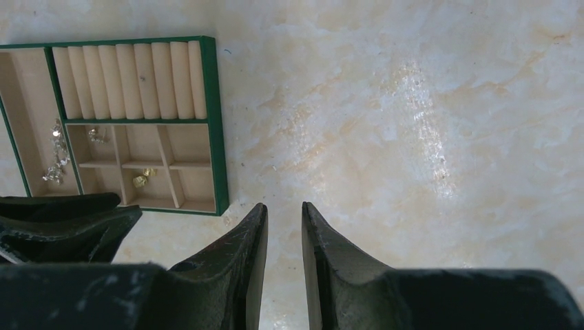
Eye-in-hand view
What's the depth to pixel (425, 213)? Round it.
~10 inches

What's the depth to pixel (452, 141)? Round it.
~10 inches

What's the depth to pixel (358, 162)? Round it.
~10 inches

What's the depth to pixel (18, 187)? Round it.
~13 inches

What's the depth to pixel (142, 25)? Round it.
~10 inches

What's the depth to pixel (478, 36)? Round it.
~9 inches

